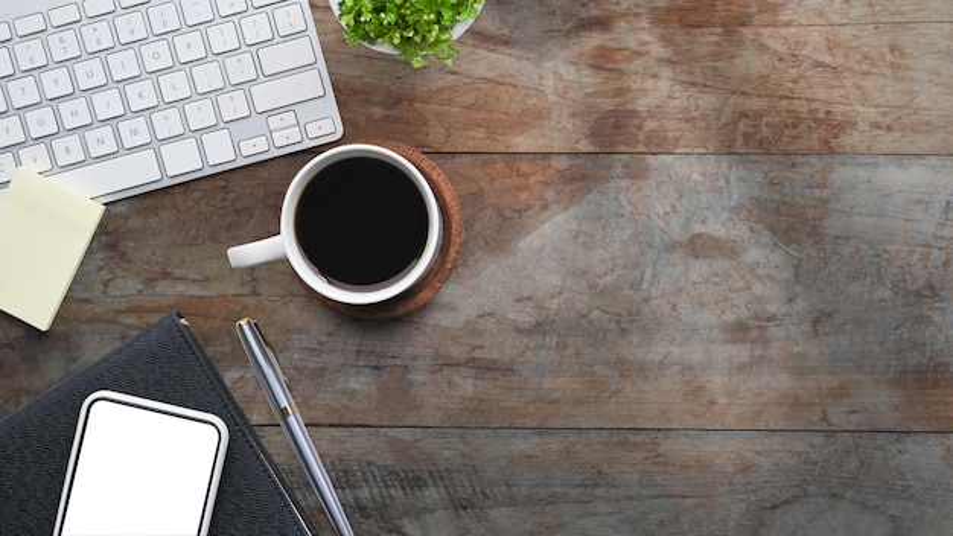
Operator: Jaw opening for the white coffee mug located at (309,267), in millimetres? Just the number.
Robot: 83
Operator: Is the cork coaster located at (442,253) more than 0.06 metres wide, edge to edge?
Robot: yep
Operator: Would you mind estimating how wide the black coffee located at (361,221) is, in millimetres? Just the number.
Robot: 72
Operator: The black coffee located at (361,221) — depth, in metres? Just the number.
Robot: 0.900
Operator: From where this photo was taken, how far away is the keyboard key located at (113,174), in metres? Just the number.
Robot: 0.943
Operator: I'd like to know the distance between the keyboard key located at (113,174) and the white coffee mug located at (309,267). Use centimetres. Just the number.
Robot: 14.5
